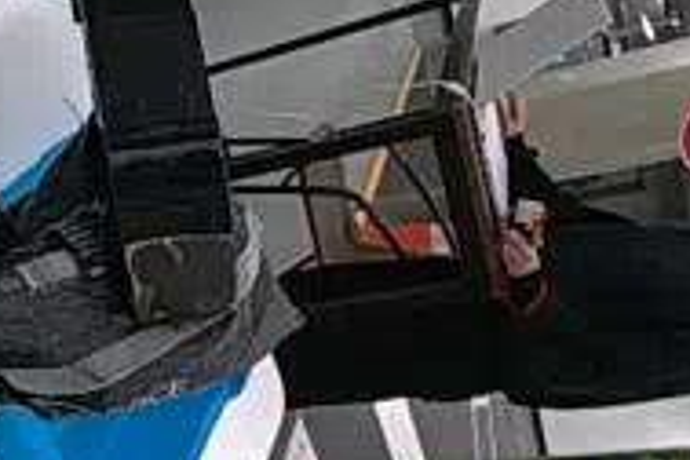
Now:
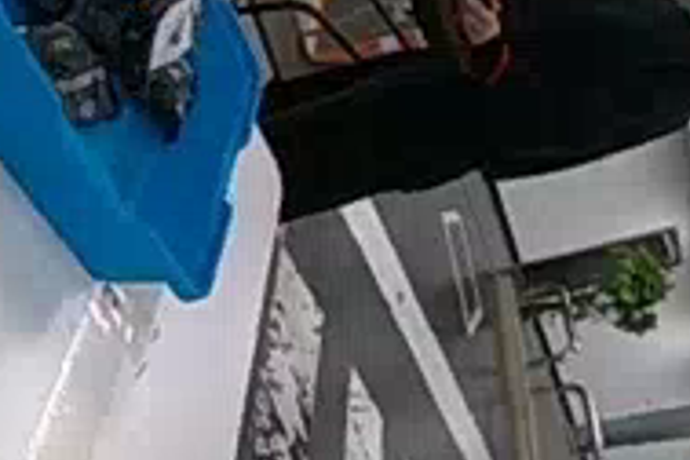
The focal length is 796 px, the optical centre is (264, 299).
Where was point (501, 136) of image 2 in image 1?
[531, 369]
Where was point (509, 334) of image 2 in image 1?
out of view
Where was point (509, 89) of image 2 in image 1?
[543, 322]
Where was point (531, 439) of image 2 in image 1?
out of view
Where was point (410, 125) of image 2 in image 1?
[438, 340]
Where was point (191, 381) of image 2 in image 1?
out of view
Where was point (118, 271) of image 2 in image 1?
out of view
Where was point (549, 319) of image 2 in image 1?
out of view
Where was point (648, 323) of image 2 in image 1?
out of view
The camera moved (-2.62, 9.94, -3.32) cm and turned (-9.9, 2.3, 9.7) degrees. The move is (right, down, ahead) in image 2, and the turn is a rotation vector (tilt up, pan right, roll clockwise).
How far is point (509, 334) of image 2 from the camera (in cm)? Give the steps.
Match in image 1: out of view, so can't triangulate
Depth by eye ≈ 796.9 cm
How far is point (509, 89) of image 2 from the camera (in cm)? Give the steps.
Match in image 1: (543, 322)
Lens distortion: small
Corrected for the turn = (543, 322) rotated by (9.9, -2.3, -9.7) degrees = (500, 140)
Shift in y = 140 − 89 = 51 px
Pixels from centre = 140 − 299 = -159 px
Depth = (focal length × move down − pixels from centre × move ahead) ÷ shift = (796 × 9.94 − (-159) × (-3.32)) ÷ 51 = (7912.24 − 527.88) ÷ 51 = 7384.36 ÷ 51 = 144.8 cm
